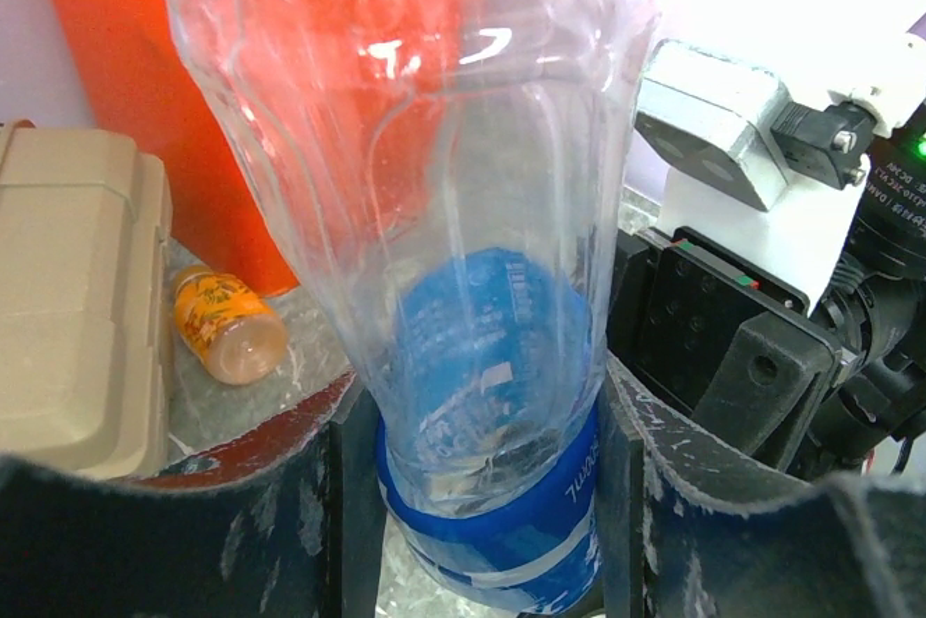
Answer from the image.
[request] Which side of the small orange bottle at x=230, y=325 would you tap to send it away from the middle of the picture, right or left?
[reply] Right.
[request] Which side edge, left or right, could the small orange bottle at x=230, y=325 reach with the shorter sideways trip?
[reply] Left.
